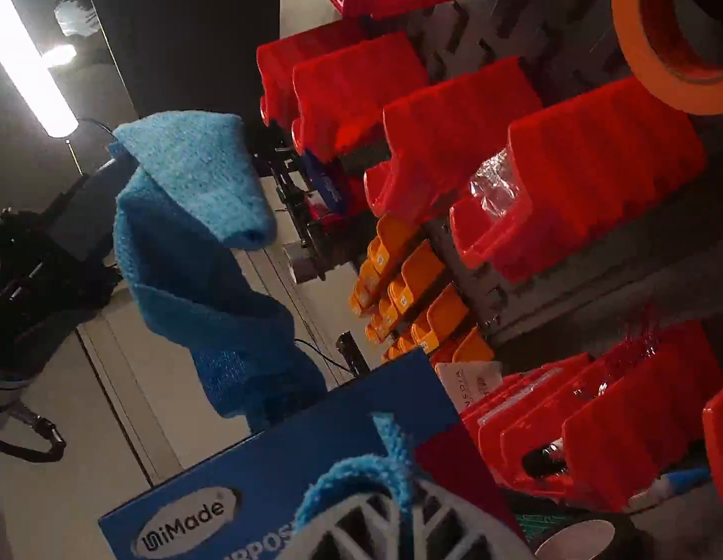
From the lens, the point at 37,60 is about 0.89 m away.
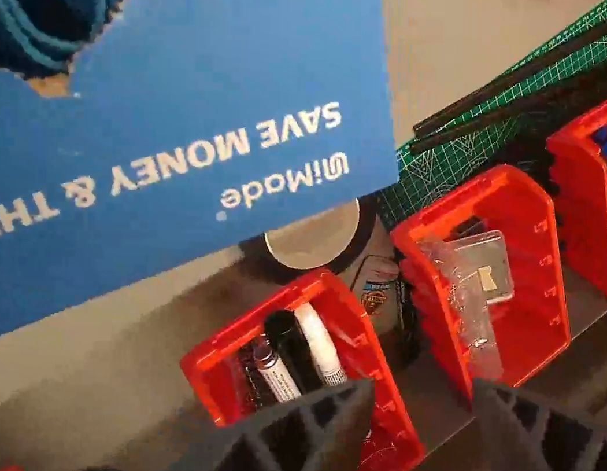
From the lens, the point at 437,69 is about 0.46 m away.
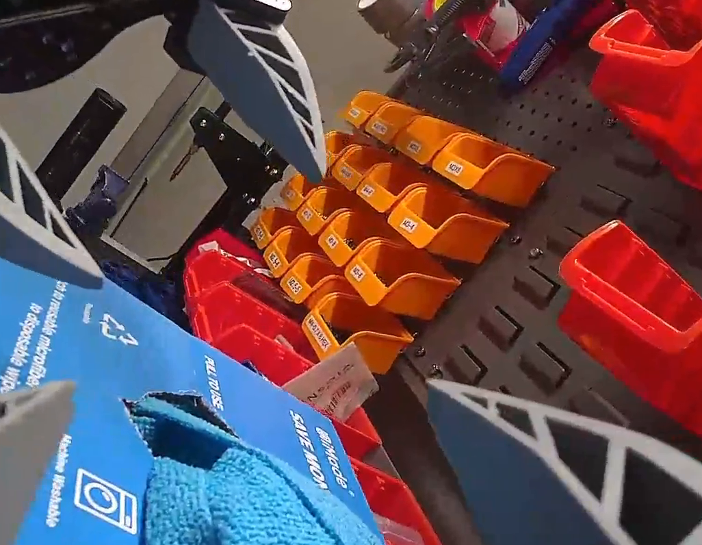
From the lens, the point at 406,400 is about 0.69 m away.
